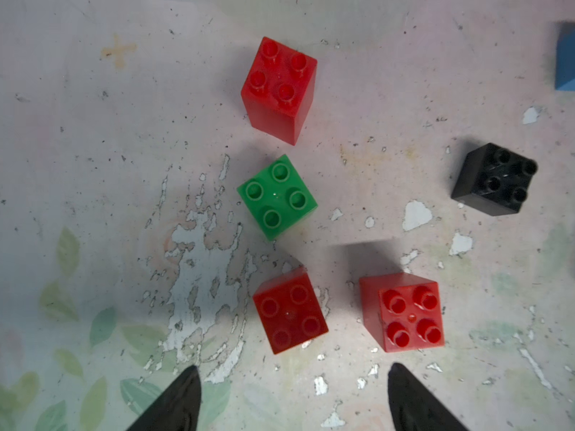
In gripper terms, how much left/right and up/down until the tool tip points at the green square brick at (276, 196)? In m, please. No need to be exact.
left 0.01 meters, then up 0.05 meters
What is the two-direction offset between the gripper axis and the black square at (497, 174)? In m, please. No need to be exact.
right 0.12 meters, then up 0.05 meters
How far is the green square brick at (276, 196) beyond where the jaws currently end, along the gripper axis? In m, please. No need to be exact.
approx. 0.06 meters
Under 0.06 meters from my fingertips to the red square lego brick at (286, 301)? Reply YES or NO.
YES
Tell me whether the jaws would still fall short of the black square at (497, 174) once pushed 0.04 meters along their axis. Reply YES or NO.
YES
